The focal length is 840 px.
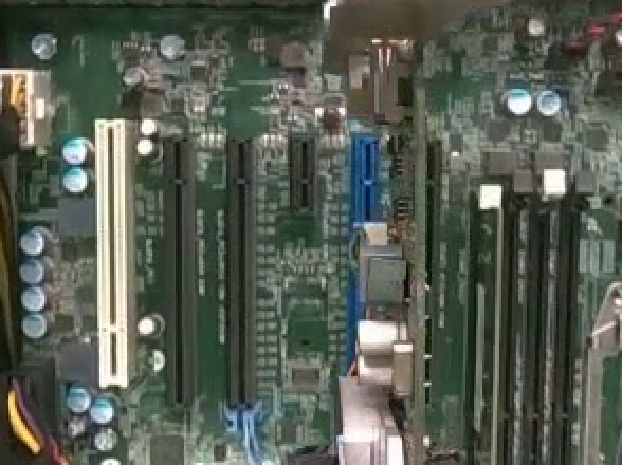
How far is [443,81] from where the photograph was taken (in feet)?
0.895

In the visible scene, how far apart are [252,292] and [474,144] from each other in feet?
0.288

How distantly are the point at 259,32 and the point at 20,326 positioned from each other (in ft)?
0.408

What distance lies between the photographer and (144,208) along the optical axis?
0.273 metres

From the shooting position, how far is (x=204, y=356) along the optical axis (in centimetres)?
27.8

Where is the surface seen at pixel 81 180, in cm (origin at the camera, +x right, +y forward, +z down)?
(-7.3, 26.6, -1.6)

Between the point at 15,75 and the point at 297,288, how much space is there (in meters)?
0.109

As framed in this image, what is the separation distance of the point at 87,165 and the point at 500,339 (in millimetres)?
146

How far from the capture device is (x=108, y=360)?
0.866ft

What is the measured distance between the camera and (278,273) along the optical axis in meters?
0.277

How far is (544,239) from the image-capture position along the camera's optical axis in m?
0.272

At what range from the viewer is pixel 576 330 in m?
0.278

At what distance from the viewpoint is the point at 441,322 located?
278 millimetres

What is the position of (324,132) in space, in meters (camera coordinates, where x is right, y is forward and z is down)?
(0.005, 0.273, -0.033)
